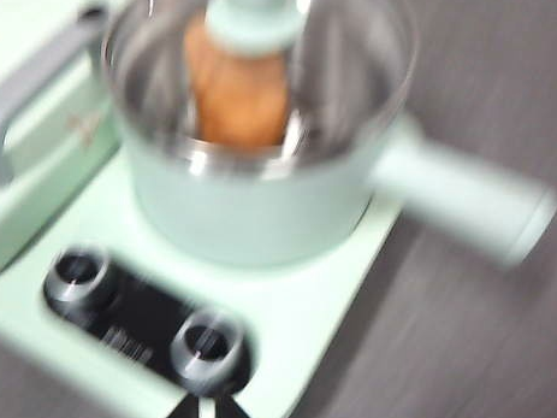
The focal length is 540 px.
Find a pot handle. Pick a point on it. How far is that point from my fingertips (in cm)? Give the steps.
Where the fingertips would meet: at (208, 410), depth: about 12.3 cm
Pot handle: at (492, 209), depth: about 25.3 cm
Ahead = object depth - fingertip depth = 25.3 - 12.3 = 13.0 cm
Right of the fingertips: about 13.3 cm
Down from the fingertips: about -6.3 cm
Distance = sqrt(ahead^2 + right^2 + down^2) = sqrt(13.0^2 + 13.3^2 + (-6.3)^2) = 19.6 cm
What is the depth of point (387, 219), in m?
0.328
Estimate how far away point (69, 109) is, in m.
0.338
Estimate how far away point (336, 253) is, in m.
0.317
